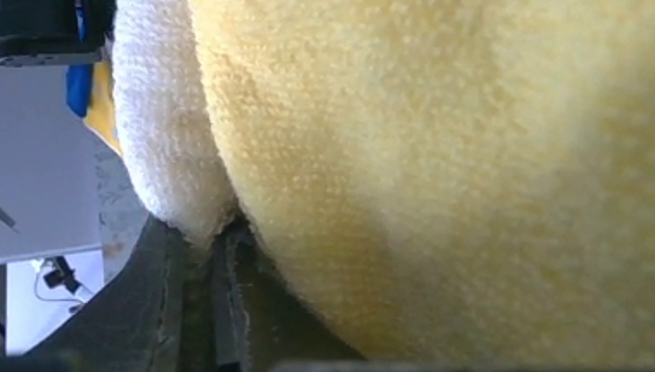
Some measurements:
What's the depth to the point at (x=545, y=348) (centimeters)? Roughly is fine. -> 9cm
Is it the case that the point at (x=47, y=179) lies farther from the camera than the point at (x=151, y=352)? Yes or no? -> yes
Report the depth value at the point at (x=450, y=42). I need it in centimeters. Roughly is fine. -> 8cm
